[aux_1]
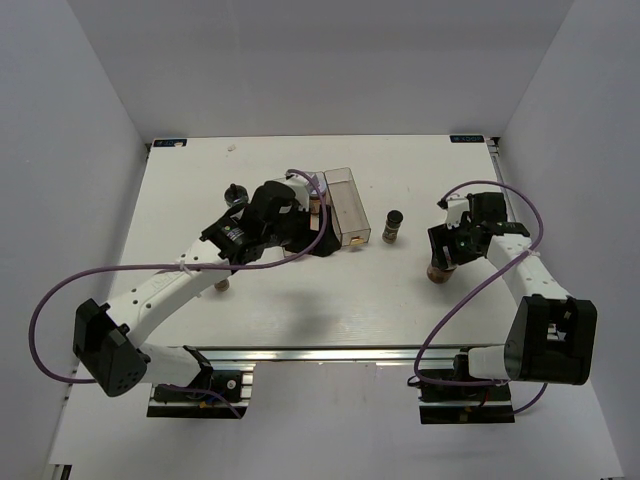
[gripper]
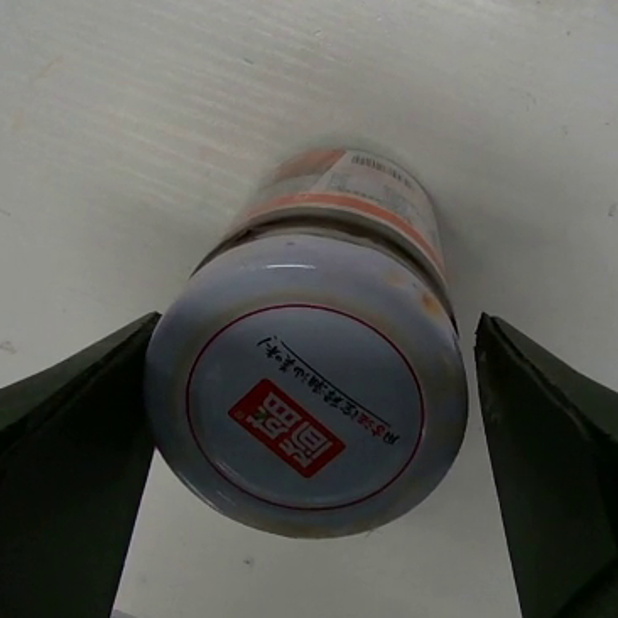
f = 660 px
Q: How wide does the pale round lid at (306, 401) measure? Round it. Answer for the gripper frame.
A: approximately 2 in
